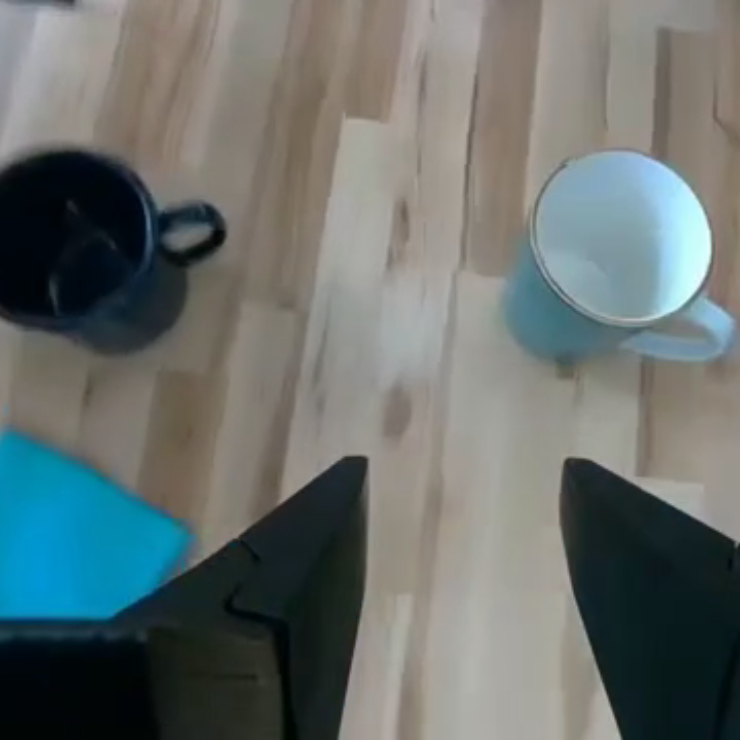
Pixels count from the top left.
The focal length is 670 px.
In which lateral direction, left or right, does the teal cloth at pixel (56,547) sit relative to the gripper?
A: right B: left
B: left
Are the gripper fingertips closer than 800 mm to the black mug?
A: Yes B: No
A: Yes
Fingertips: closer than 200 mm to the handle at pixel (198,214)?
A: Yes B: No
B: No
